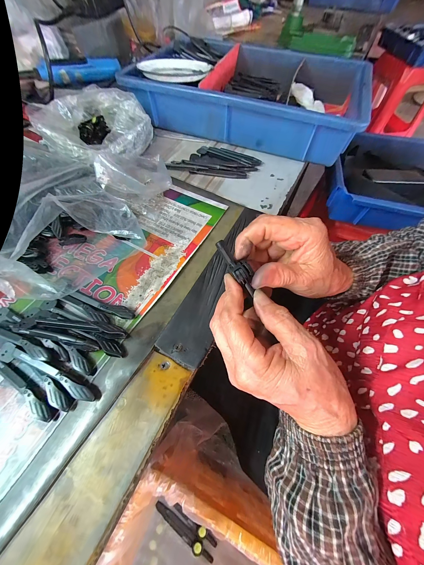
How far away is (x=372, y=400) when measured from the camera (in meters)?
0.17

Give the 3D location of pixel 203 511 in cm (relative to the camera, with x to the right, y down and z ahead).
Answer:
(-1.0, 27.7, 24.8)

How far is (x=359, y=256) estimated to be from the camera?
0.22 meters

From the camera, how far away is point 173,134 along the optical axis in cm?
42.7

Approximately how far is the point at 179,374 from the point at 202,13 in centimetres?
136.2

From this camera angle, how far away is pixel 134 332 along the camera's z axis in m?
0.21

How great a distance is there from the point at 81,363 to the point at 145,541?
0.44 metres

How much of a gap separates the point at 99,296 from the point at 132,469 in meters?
0.17

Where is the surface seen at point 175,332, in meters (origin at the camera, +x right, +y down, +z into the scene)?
(-0.037, 0.051, 0.206)

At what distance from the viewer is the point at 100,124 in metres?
0.37

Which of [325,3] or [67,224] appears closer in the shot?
[67,224]

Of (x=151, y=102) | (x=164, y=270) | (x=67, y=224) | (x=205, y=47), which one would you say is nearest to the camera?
(x=164, y=270)

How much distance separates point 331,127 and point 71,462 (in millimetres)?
502

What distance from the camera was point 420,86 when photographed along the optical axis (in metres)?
1.17

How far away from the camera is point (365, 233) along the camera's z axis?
1.809 ft

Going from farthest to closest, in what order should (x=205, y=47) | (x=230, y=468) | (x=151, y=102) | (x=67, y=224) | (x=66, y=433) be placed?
(x=205, y=47)
(x=230, y=468)
(x=151, y=102)
(x=67, y=224)
(x=66, y=433)

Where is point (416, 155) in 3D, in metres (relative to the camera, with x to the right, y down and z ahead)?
(0.554, -0.345, 0.555)

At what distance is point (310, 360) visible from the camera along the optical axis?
0.14 meters

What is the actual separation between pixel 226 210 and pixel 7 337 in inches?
11.59

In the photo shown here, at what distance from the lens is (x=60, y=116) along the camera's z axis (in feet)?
1.05

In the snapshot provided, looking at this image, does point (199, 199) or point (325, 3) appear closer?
point (199, 199)

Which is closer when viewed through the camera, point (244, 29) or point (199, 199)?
point (199, 199)

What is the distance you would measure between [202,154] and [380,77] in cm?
169.2
